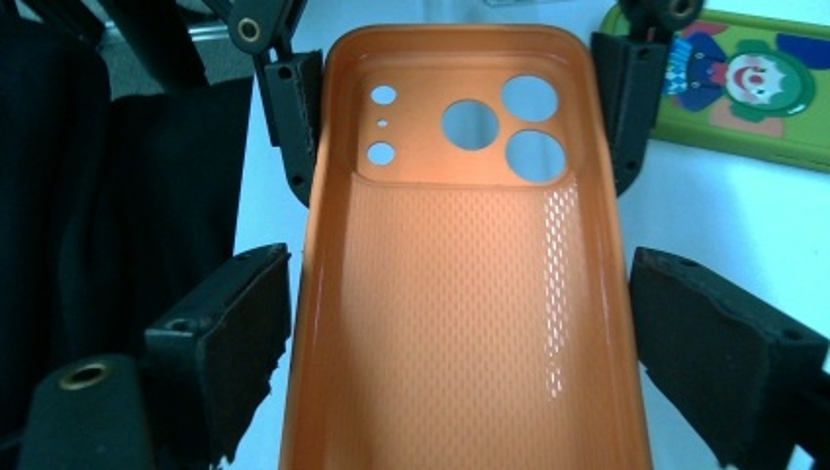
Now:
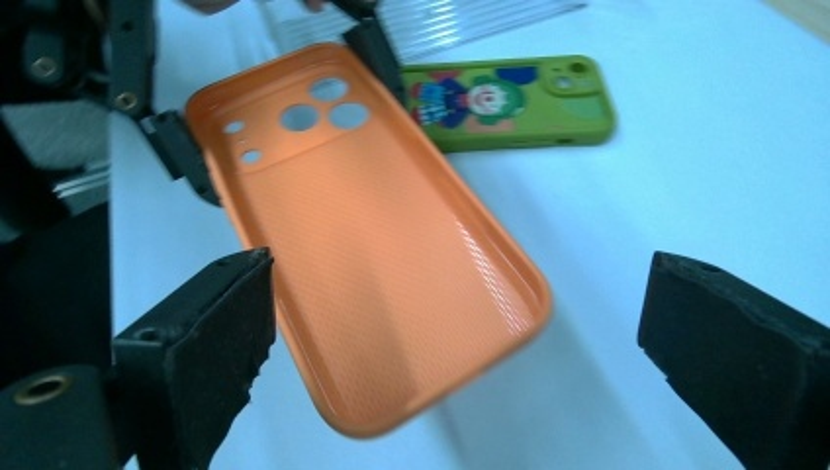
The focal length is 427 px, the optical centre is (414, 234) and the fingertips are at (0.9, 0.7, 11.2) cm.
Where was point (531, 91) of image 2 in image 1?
[822, 81]
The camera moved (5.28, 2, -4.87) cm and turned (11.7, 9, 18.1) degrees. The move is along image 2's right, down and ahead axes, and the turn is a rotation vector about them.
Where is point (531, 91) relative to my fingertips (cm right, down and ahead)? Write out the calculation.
In image 1: (822, 81)
Lens distortion: small
With the camera's turn undone = (822, 81) rotated by (-11.7, -9, -18.1) degrees = (648, 96)
Parallax in x = 648 - 531 = 117 px
Pixels from centre = 648 - 414 = 234 px
Depth = (focal length * move right - pixels from centre * move ahead) / parallax = (427 * 5.28 - 234 * (-4.87)) / 117 = (2254.56 - (-1139.58)) / 117 = 3394.14 / 117 = 29.0 cm
Right of the camera = (x - centre x) * depth / focal length = (531 - 414) * 29.0 / 427 = 7.9 cm
Down from the camera = (y - centre y) * depth / focal length = (91 - 234) * 29.0 / 427 = -9.7 cm
Offset = (right, down, depth) - fingertips = (7.9, -9.7, 29.0) - (0.9, 0.7, 11.2) = (7.0, -10.4, 17.8) cm
Between the fingers? no
